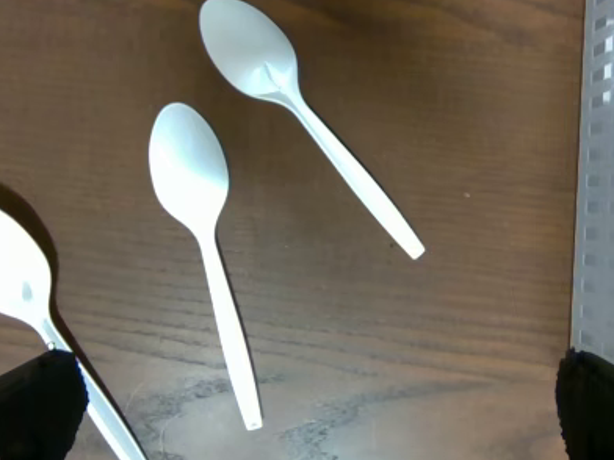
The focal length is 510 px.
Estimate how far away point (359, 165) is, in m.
0.262
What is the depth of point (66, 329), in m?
0.250
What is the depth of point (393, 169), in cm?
26.4
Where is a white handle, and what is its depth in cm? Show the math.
Pixel: (224, 309)
Edge pixels: (207, 236), (255, 429)
Size in pixels = √((255 − 207)² + (429 − 236)²) = 199 px
Real size ≈ 10.1 cm
Depth = focal length × real size / size in pixels = 510 × 10.1 / 199 = 25.9 cm
